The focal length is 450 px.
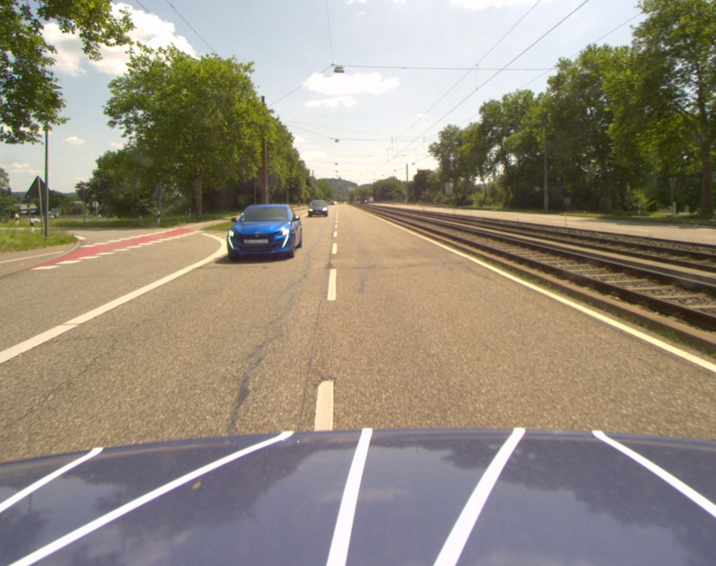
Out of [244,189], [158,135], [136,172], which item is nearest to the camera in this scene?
[136,172]

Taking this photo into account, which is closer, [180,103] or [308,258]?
[308,258]

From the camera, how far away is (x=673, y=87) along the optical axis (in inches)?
1227

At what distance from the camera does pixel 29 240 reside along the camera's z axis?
19.4 m

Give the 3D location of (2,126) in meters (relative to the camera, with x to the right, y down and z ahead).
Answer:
(-12.01, -5.31, 14.75)

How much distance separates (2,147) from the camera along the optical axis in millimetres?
14772

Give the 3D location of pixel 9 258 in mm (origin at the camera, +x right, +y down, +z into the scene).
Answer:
(-11027, -855, 14597)

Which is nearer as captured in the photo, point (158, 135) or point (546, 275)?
point (546, 275)

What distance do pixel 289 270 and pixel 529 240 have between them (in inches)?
425

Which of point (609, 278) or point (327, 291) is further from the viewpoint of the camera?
point (609, 278)

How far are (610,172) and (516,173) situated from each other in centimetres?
2101

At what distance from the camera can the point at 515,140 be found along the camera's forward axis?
2349 inches

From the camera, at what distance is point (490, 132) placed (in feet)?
229

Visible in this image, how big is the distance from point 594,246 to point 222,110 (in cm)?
2974

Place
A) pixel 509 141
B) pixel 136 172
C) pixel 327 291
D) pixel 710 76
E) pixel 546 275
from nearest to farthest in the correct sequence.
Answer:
1. pixel 327 291
2. pixel 546 275
3. pixel 710 76
4. pixel 136 172
5. pixel 509 141

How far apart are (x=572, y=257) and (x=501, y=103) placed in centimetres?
6333

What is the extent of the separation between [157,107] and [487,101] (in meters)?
53.8

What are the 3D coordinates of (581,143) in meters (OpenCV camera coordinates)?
(23.91, -14.83, 45.50)

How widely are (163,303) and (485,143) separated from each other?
68187 mm

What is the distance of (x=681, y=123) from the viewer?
32244 millimetres

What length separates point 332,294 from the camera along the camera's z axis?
26.3ft

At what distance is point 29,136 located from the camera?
15.1 metres

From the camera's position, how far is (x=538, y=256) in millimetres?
13237
